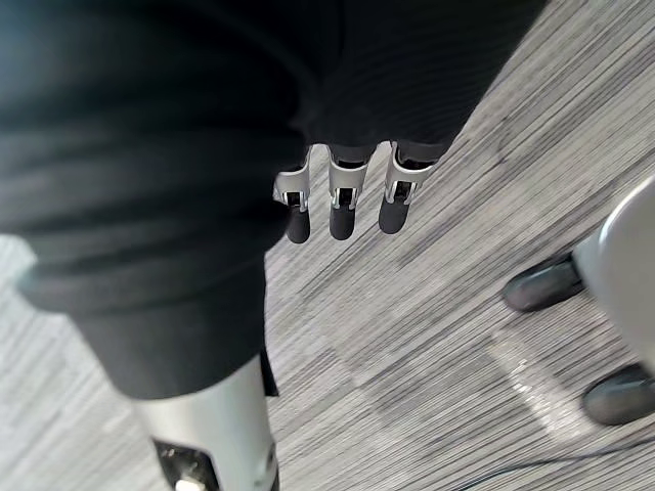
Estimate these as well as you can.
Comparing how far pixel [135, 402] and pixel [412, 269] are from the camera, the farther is pixel [412, 269].
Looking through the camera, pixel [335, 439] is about 65cm away.
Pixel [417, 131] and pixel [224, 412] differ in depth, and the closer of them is pixel [224, 412].
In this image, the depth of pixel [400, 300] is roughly 60cm.
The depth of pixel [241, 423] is 7cm.
